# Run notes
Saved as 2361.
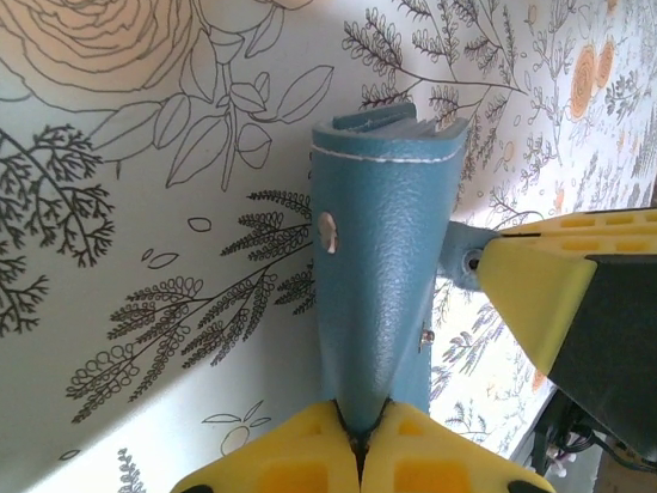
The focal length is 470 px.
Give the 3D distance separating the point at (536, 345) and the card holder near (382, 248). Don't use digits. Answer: Eight centimetres
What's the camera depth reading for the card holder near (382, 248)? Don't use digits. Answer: Seven centimetres
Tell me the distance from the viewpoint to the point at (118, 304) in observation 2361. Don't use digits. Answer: Nine centimetres
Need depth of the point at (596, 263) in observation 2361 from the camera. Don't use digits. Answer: Eleven centimetres
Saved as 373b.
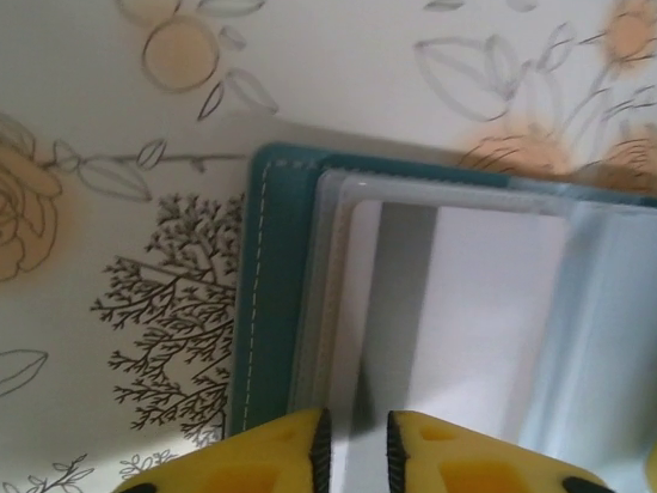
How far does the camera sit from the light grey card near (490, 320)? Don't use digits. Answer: Ten centimetres
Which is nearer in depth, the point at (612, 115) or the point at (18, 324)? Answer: The point at (18, 324)
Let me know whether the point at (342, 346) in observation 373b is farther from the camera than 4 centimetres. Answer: Yep
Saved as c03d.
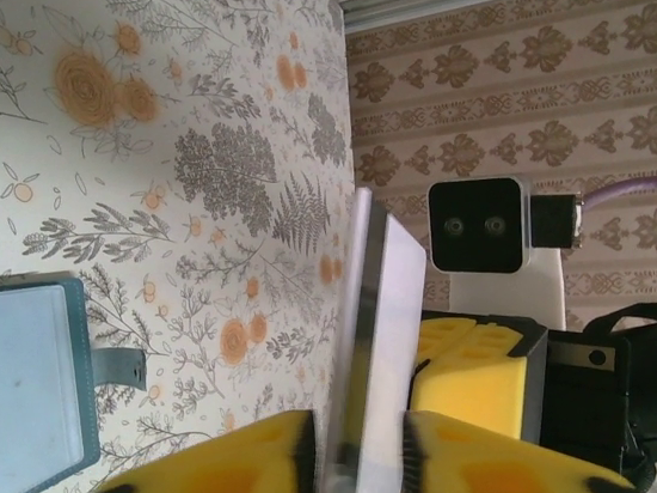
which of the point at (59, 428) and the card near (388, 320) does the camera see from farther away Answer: The point at (59, 428)
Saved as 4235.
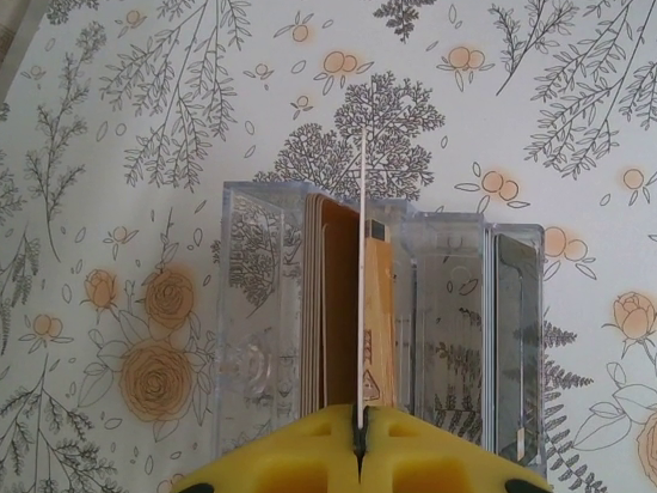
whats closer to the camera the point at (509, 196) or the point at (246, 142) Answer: The point at (509, 196)
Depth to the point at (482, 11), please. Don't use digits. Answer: Twenty-two centimetres
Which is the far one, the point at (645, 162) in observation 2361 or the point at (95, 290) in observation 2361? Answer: The point at (645, 162) in observation 2361
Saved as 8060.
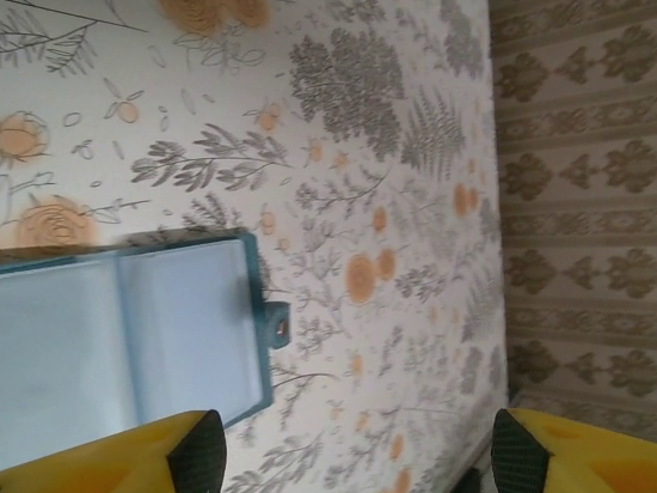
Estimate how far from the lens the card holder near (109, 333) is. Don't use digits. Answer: Twenty centimetres
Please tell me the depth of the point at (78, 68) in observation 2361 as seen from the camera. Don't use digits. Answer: Seven centimetres
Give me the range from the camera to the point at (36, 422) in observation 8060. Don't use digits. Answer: Eighteen centimetres
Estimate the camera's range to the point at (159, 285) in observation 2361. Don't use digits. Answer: Nine centimetres
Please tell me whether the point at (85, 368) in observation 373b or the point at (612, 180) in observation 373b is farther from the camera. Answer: The point at (612, 180) in observation 373b
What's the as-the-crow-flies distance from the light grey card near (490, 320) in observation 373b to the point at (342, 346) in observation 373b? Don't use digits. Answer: Four centimetres
